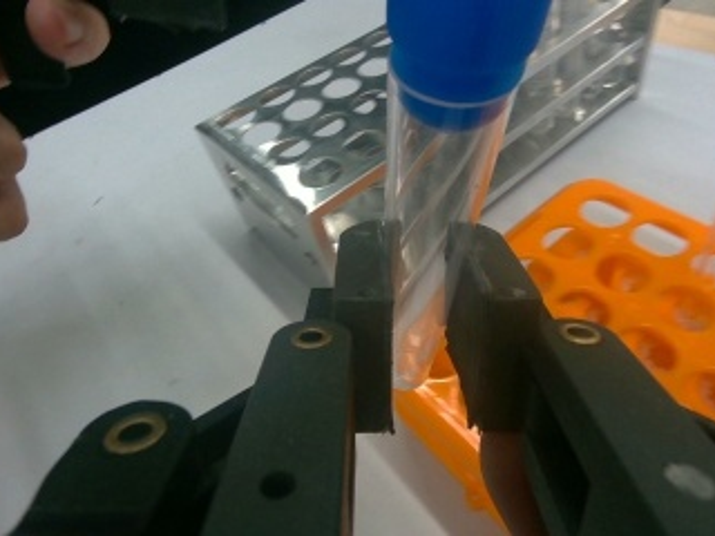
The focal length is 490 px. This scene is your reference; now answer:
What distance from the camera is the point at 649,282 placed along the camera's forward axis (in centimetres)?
15.9

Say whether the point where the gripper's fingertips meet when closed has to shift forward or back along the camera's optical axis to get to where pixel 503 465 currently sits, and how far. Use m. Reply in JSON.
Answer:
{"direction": "back", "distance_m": 0.031}

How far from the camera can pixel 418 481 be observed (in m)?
0.181

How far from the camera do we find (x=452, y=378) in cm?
15.2

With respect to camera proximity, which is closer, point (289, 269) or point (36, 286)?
point (289, 269)

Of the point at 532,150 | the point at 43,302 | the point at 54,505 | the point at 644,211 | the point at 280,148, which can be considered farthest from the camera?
the point at 43,302

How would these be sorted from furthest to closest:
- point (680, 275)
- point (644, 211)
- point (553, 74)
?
point (553, 74) → point (644, 211) → point (680, 275)

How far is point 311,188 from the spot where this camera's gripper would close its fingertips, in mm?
93

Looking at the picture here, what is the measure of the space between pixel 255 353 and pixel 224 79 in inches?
11.85

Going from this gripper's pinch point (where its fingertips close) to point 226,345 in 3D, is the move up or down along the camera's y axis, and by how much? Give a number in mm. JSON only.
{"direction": "down", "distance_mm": 32}

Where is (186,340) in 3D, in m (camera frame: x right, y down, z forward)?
(-0.086, 0.037, 0.250)

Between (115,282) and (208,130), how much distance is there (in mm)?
116

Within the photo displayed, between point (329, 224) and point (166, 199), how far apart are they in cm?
18.0

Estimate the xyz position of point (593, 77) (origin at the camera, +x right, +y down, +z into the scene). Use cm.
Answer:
(13.0, -10.6, 26.1)

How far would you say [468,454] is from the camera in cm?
13.7

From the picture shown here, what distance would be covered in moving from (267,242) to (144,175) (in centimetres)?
14.5

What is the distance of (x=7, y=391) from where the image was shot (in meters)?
0.252

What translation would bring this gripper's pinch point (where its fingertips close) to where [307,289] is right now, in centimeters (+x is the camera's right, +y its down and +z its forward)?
(-4.0, 0.5, 14.3)

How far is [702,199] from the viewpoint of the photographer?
0.239 m

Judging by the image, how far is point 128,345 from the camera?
0.841 feet

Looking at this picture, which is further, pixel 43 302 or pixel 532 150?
pixel 43 302

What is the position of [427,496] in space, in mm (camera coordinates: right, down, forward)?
(26, 84, 176)

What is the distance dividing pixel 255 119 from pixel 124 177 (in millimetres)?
180

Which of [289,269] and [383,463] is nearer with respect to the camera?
[383,463]

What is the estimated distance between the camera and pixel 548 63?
0.746 feet

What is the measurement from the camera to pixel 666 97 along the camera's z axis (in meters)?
0.298
